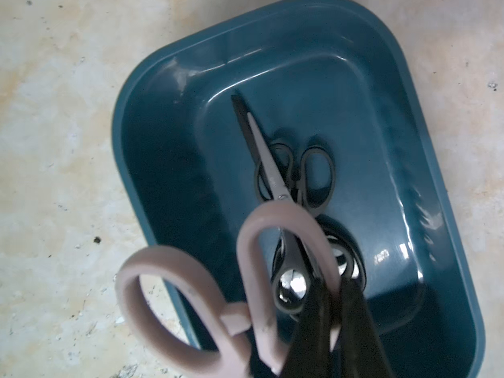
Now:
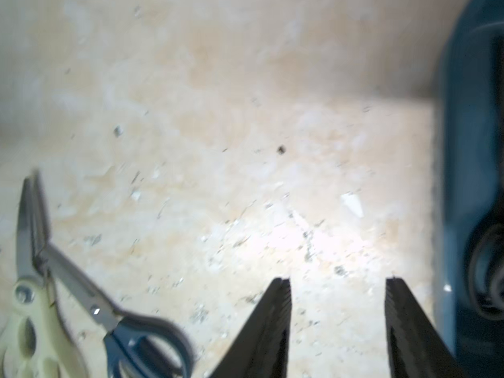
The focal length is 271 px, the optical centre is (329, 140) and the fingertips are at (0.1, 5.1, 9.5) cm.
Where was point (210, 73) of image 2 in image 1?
[15, 196]
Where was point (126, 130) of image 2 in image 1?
out of view
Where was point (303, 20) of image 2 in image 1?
[79, 129]
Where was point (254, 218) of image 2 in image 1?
[95, 304]
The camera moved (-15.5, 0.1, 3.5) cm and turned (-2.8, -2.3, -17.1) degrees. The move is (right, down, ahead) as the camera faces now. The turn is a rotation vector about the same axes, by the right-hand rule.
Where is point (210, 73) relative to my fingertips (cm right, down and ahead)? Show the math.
In image 1: (15, 196)
Lens distortion: small
With the camera's turn undone = (15, 196) rotated by (2.8, 2.3, 17.1) degrees = (39, 92)
Disparity in x = 39 − 210 = -171 px
Pixels from centre = 39 − 329 = -290 px
Depth = (focal length × move right − pixels from centre × move ahead) / disparity = (271 × (-15.5) − (-290) × 3.5) / (-171) = (-4200.5 − (-1015)) / (-171) = -3185.5 / (-171) = 18.6 cm
Right of the camera ≈ -8.2 cm
Down from the camera ≈ -4.3 cm
Offset = (right, down, depth) − fingertips = (-8.2, -4.3, 18.6) − (0.1, 5.1, 9.5) = (-8.3, -9.4, 9.1) cm
Is that point where the fingertips would close? no
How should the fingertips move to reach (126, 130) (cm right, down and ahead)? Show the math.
In image 1: out of view, so can't triangulate
Depth ≈ 19.6 cm
Right of the camera = (x − centre x) × depth / focal length = (126 − 329) × 19.6 / 271 = -14.7 cm
Down from the camera = (y − centre y) × depth / focal length = (130 − 140) × 19.6 / 271 = -0.7 cm
Offset = (right, down, depth) − fingertips = (-14.7, -0.7, 19.6) − (0.1, 5.1, 9.5) = (-14.8, -5.8, 10.1) cm
Is that point where the fingertips would close? no
